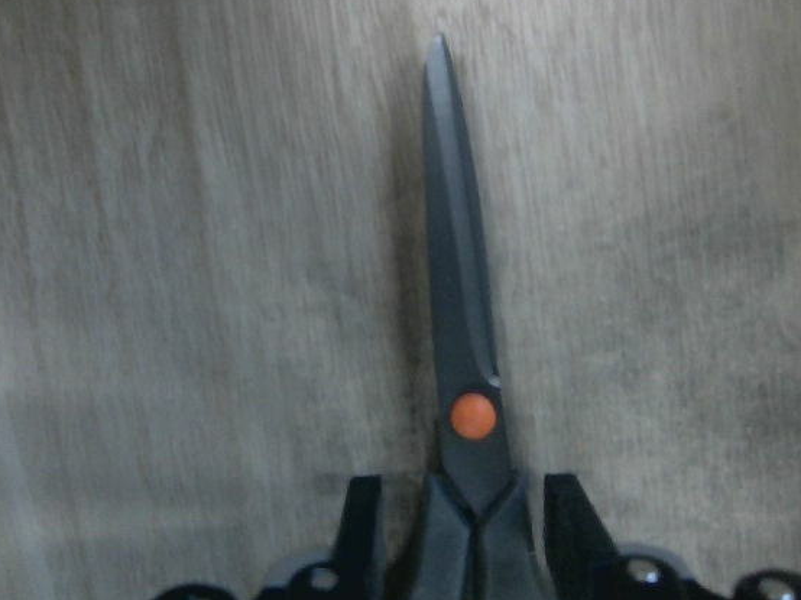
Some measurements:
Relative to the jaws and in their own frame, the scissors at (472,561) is 0.2 cm right, 0.7 cm down and 1.0 cm back.
